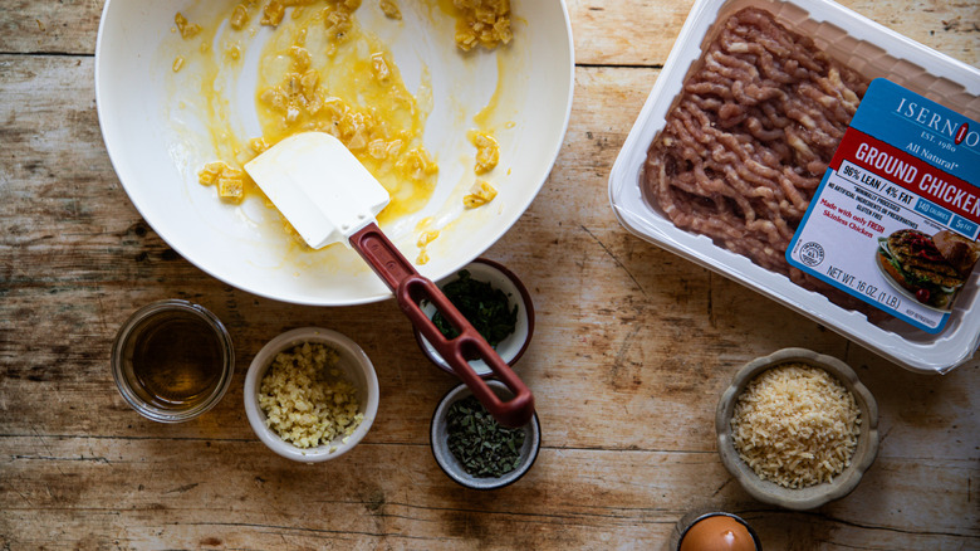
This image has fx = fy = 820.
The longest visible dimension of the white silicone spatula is 218 millimeters.
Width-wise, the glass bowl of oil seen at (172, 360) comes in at 81 millimeters.
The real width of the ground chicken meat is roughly 139 millimeters.
